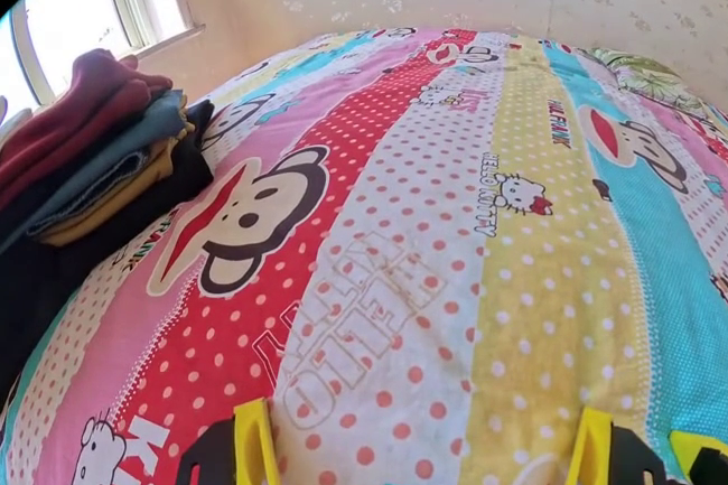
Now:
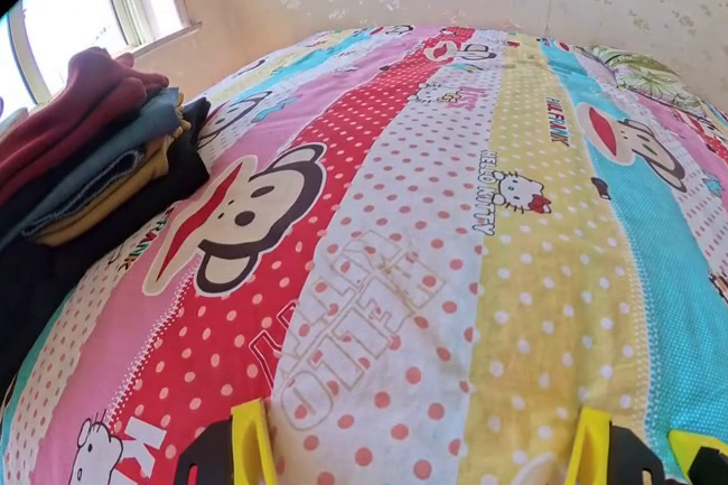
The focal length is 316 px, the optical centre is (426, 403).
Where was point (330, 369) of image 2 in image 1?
[333, 368]
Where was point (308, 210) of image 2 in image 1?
[311, 211]
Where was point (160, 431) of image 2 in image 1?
[163, 430]
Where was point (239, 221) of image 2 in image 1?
[243, 222]
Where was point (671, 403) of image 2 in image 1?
[672, 404]
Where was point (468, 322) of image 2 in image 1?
[470, 322]
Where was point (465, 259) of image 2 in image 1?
[467, 260]
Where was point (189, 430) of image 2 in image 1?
[192, 429]
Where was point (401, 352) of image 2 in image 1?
[403, 351]
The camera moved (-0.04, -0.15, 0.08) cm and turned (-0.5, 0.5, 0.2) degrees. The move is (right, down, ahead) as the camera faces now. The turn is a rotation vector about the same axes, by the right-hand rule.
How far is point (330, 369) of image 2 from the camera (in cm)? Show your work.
Match in image 1: (333, 368)
Lens distortion: small
Without the rotation = (333, 368) rotated by (0.5, -0.5, -0.2) degrees = (330, 365)
Parallax in y = 365 − 369 = -4 px, too small to triangulate
Estimated depth ≈ 15.5 cm
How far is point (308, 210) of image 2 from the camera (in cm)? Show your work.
Match in image 1: (311, 211)
Lens distortion: too large to triangulate
Estimated depth ≈ 20.4 cm
